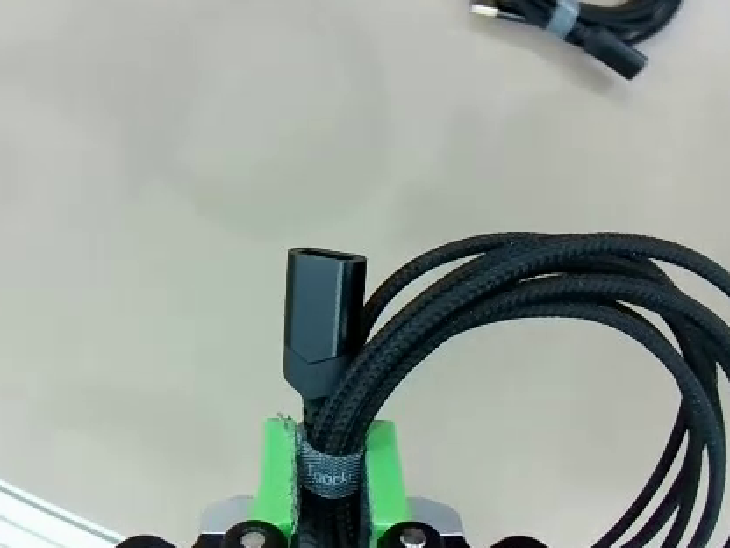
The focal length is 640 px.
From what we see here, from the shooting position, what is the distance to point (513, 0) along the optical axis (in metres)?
0.30

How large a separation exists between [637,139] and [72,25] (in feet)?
1.01

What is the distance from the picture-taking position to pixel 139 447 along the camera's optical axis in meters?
0.32

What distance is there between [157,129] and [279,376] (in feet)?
0.46

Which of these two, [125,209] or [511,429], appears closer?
[125,209]

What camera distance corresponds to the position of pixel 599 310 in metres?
0.13

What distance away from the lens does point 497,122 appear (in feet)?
1.03

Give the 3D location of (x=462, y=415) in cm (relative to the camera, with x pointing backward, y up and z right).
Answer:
(-33.1, -7.5, 5.3)

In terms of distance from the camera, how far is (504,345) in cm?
32.8

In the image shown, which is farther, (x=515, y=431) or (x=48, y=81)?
(x=515, y=431)

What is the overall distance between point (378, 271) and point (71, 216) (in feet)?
0.53

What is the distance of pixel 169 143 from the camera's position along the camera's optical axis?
11.99 inches

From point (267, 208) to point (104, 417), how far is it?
144mm

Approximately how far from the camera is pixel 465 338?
12.84 inches

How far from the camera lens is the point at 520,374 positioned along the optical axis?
0.33 meters

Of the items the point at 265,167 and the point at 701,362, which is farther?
the point at 265,167

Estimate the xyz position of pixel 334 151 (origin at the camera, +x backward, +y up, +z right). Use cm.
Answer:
(-31.1, 6.0, -1.5)

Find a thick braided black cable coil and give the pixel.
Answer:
(588,396)
